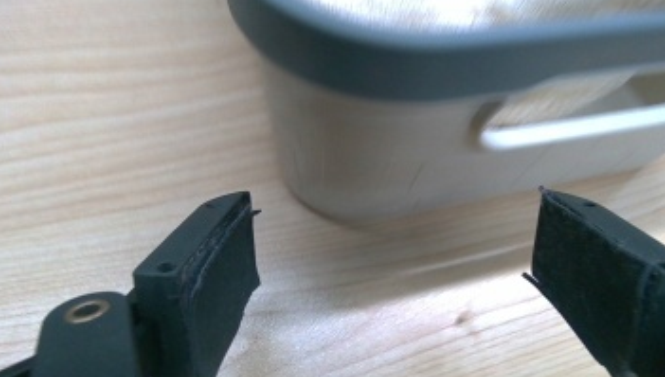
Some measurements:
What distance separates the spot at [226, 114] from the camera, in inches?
The camera is 7.0 inches from the spot at [226, 114].
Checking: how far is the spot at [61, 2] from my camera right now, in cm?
Roughly 20.4 centimeters from the viewpoint.
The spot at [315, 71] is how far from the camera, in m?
The camera is 0.080 meters from the spot at [315, 71].
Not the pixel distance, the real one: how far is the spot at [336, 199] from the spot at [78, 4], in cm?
The distance is about 16.7 centimeters.
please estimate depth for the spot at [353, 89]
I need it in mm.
82 millimeters, roughly.
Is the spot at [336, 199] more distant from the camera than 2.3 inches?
yes
